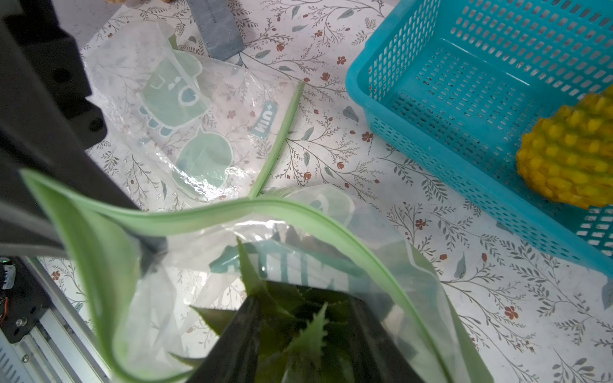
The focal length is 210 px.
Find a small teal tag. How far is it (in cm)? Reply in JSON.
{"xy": [262, 125], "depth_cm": 36.9}
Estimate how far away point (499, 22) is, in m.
0.303
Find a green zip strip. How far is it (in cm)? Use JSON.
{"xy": [265, 173], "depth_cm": 34.4}
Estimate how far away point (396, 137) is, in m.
0.286
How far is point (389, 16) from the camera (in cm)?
26.2
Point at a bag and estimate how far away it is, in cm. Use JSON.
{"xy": [203, 115], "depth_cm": 38.8}
